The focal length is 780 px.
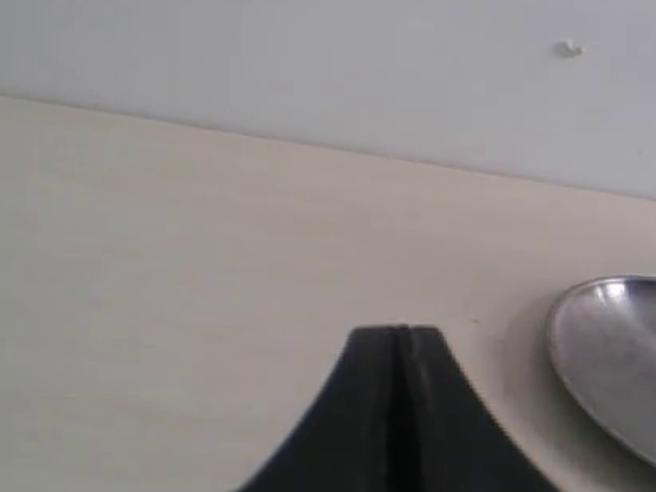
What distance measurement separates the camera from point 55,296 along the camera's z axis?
474mm

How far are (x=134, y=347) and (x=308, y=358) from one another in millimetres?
94

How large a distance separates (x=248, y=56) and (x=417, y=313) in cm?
28.4

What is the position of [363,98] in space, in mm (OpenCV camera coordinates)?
(30, -127, 668)

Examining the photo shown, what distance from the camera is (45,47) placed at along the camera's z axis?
0.67m

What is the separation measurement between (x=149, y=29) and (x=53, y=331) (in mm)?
304

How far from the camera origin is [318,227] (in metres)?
0.58

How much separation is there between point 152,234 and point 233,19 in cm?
20.7

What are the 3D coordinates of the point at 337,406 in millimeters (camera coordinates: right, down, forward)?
(1, 18, 92)

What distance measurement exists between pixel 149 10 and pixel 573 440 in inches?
18.21

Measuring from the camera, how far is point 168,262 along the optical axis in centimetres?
51.5

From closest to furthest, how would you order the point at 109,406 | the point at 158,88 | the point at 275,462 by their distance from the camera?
the point at 275,462, the point at 109,406, the point at 158,88

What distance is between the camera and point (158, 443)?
15.39 inches

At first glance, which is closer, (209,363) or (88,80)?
(209,363)

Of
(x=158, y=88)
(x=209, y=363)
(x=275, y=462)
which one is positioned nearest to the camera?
(x=275, y=462)

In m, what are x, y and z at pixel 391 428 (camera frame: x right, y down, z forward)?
(0.008, 0.022, 0.095)

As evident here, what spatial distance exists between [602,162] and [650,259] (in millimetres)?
116

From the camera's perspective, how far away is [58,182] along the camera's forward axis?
0.58 m

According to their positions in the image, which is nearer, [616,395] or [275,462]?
[275,462]

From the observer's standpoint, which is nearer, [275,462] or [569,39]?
[275,462]

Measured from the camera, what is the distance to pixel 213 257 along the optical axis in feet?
1.73

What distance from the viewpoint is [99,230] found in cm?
53.7

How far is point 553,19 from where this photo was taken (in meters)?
0.61
